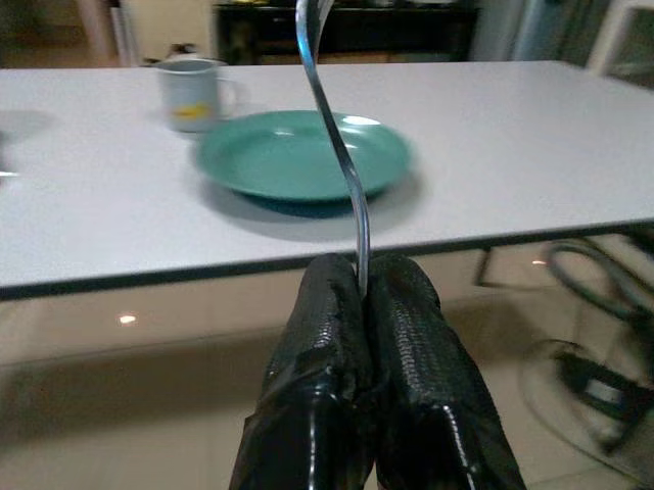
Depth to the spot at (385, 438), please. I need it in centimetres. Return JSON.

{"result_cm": 6.2}

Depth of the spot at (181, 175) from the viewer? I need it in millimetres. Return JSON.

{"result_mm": 436}

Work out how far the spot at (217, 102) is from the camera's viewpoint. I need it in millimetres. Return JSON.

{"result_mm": 504}

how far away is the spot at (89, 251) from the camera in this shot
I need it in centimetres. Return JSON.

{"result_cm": 32.9}

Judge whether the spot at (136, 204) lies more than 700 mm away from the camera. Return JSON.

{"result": false}

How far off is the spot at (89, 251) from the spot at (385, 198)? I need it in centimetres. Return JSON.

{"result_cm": 26.1}

